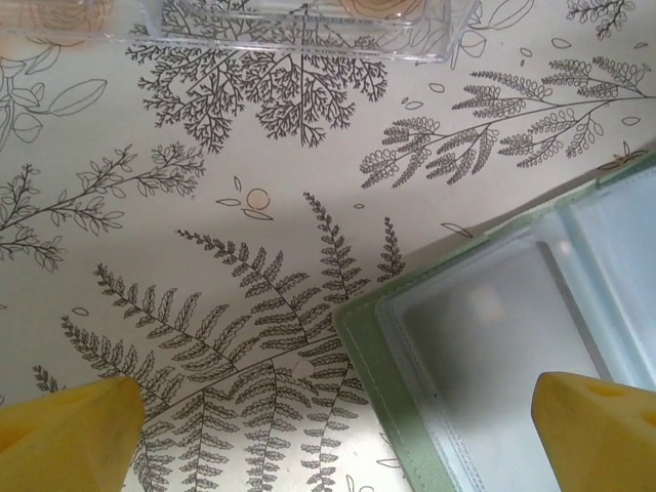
The range from the camera to pixel (440, 298) is 135 millimeters.
Pixel (335, 92) has a depth from the camera of 135 millimeters.
The distance between the camera and pixel (188, 24) comes out to 133 millimeters.
The distance of pixel (234, 333) from pixel (188, 24) is about 105 millimeters.
The distance between the lens and pixel (368, 94) is 136 millimeters.
From the viewpoint of this photo, pixel (234, 333) is 131 millimeters away.
As the crow flies, pixel (478, 110) to pixel (368, 94) is 38 millimeters.
